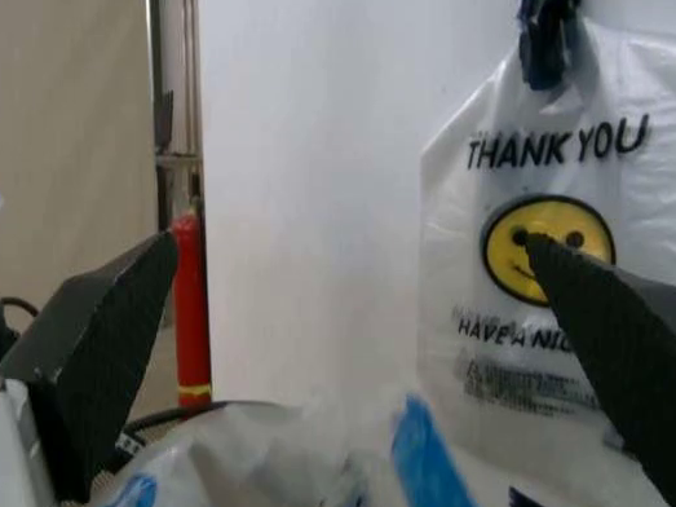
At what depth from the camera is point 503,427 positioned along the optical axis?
48.8 centimetres

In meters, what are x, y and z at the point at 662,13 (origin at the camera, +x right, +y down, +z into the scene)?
(0.275, -0.153, 0.370)

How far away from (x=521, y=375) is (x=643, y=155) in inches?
7.73

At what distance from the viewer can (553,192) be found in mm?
434

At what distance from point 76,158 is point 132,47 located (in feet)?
1.573

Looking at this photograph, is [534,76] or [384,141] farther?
[384,141]

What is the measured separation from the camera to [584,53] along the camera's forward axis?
0.402 meters

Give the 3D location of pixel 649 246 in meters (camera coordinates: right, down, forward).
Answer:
(0.266, -0.005, 0.377)

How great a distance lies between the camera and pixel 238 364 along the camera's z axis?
3.063ft

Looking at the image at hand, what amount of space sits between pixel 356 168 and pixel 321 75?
0.141m

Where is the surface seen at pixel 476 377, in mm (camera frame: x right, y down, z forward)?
(160, 107, 503)

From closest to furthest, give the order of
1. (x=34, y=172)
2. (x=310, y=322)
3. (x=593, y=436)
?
1. (x=593, y=436)
2. (x=310, y=322)
3. (x=34, y=172)

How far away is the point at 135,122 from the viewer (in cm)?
197.3

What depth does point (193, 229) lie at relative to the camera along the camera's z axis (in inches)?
41.23

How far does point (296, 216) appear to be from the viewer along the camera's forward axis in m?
0.749

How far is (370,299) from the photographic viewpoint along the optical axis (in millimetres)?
635

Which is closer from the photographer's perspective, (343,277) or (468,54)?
(468,54)

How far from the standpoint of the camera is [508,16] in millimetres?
463

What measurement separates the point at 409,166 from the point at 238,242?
45.6 cm

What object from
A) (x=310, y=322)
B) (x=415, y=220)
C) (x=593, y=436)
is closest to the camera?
(x=593, y=436)

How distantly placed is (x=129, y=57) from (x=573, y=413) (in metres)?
2.114

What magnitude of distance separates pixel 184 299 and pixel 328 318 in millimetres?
520

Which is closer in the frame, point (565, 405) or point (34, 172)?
point (565, 405)
